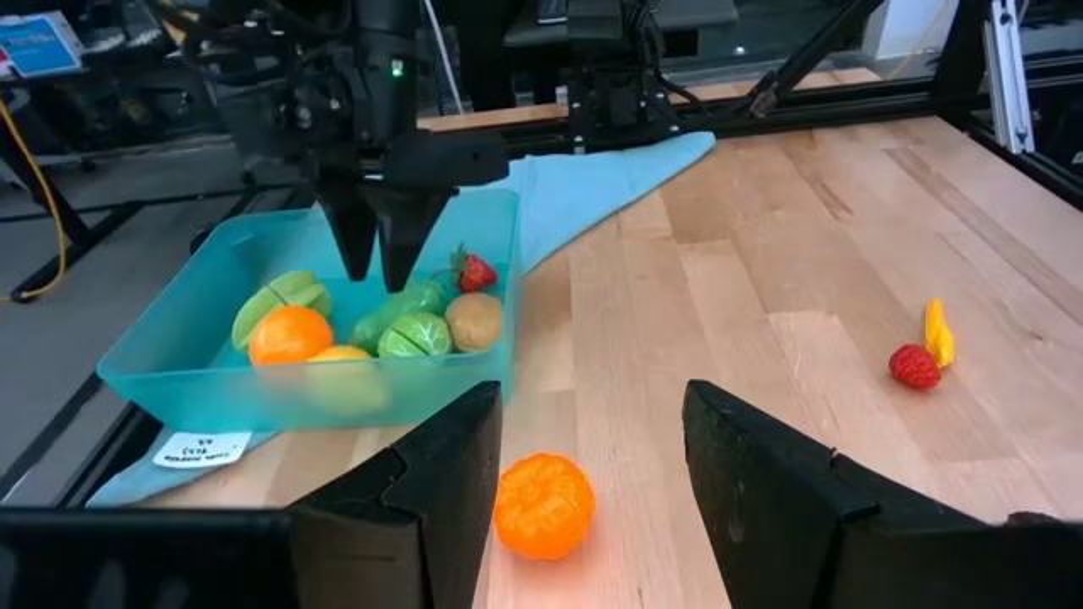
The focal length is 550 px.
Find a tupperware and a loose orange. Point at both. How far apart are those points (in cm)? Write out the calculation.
Tupperware: pixel (170, 347), depth ≈ 37.5 cm
Loose orange: pixel (544, 503), depth ≈ 25.5 cm
Gap in the image plane ≈ 26.7 cm
Depth gap = 37.5 - 25.5 = 12.0 cm
Total distance = sqrt(gap in the image plane^2 + depth gap^2) = sqrt(26.7^2 + 12.0^2) = 29.3 cm
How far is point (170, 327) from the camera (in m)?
0.379
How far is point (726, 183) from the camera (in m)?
0.539
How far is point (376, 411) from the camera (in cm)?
34.1
